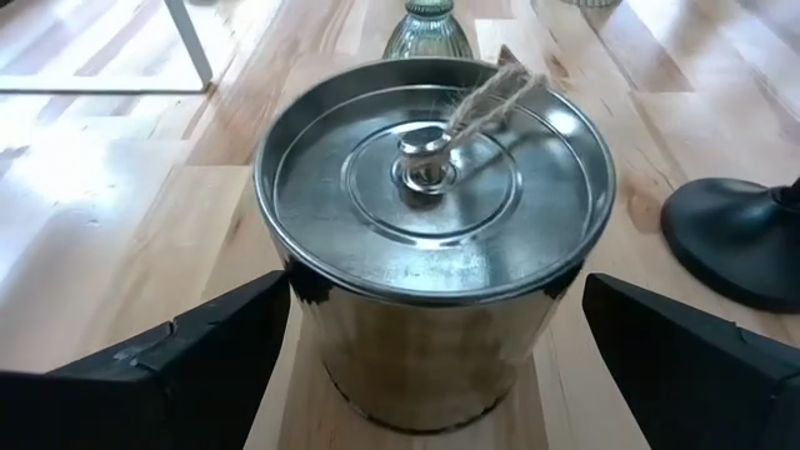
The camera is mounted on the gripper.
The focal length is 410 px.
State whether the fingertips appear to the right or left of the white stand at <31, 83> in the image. Right.
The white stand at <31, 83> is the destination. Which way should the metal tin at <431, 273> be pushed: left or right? Left.
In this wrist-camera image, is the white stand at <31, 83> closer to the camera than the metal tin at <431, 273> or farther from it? Farther.
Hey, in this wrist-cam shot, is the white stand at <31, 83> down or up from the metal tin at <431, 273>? Up.
